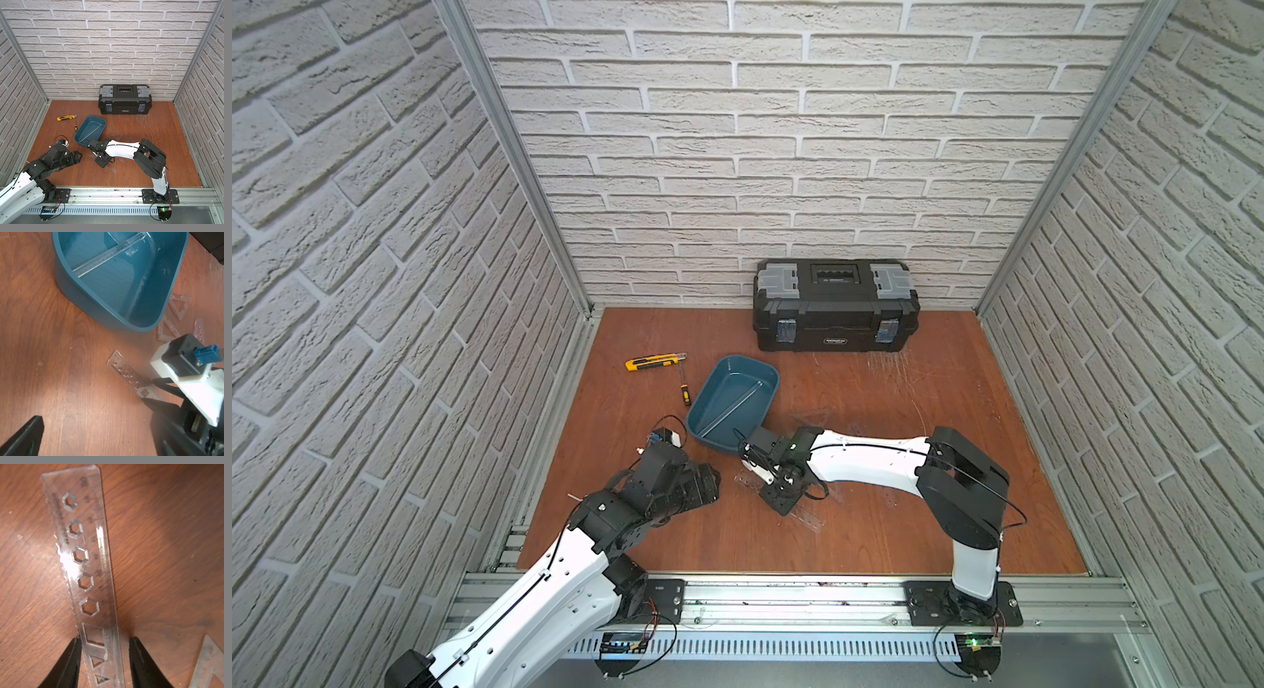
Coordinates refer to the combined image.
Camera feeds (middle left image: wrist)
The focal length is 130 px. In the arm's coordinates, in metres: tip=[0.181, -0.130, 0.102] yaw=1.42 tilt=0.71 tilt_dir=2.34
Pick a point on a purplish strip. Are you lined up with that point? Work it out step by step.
Purplish strip: pixel (199, 326)
Going straight down, the gripper lands at: (68, 388)
Gap right in the image: about 0.355 m
Gap up in the image: about 0.119 m
Image right, in the arm's axes = (cos(yaw), sin(yaw)) = (cos(1.42), sin(1.42)) = (0.150, 0.989)
Image up, in the arm's axes = (-sin(yaw), cos(yaw)) = (-0.989, 0.150)
Move = gap right * image right + gap up * image up = 0.355 * (0.150, 0.989) + 0.119 * (-0.989, 0.150) = (-0.064, 0.369) m
New position = tip + move = (0.181, -0.130) + (-0.064, 0.369) = (0.117, 0.239) m
Distance to move = sqrt((-0.064)^2 + 0.369^2) = 0.375 m
Lined up (within 0.02 m)? 0.375 >= 0.02, so no
